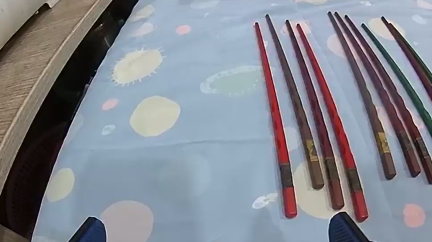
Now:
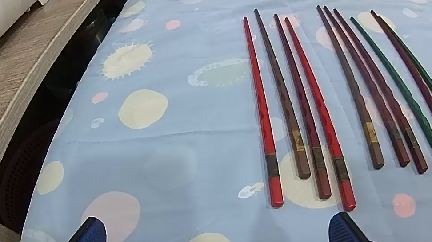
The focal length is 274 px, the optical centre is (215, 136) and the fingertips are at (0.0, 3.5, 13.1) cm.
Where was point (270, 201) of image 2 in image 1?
[283, 211]
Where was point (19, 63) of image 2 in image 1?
[28, 68]
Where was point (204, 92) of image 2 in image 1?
[216, 100]
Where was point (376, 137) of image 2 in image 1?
[388, 147]
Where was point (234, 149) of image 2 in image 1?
[248, 159]
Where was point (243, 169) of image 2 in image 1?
[256, 179]
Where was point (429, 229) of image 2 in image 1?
out of view
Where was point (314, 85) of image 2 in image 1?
[327, 94]
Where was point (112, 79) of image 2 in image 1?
[122, 84]
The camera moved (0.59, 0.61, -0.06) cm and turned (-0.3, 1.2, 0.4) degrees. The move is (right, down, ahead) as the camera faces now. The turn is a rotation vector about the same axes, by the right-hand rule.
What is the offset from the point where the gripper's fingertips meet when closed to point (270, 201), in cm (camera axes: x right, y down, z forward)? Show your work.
In image 1: (283, 211)
Lens distortion: small
With the camera's turn undone = (283, 211) rotated by (0.3, -1.2, -0.4) degrees = (277, 209)
Disparity in y = 209 - 201 = 8 px, too small to triangulate
Estimated depth ≈ 17.7 cm
Right of the camera ≈ 3.7 cm
Down from the camera ≈ 4.3 cm
From the fingertips = (right, down, depth) - fingertips = (3.7, 4.3, 17.7) - (0.0, 3.5, 13.1) = (3.7, 0.8, 4.6) cm
Would the fingertips close on that exact spot? no
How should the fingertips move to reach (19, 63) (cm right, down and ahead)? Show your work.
In image 1: (28, 68)
Lens distortion: too large to triangulate
Estimated depth ≈ 22.9 cm
Right of the camera ≈ -20.8 cm
Down from the camera ≈ -7.8 cm
From the fingertips = (right, down, depth) - fingertips = (-20.8, -7.8, 22.9) - (0.0, 3.5, 13.1) = (-20.8, -11.3, 9.8) cm
Would the fingertips close on that exact spot? no
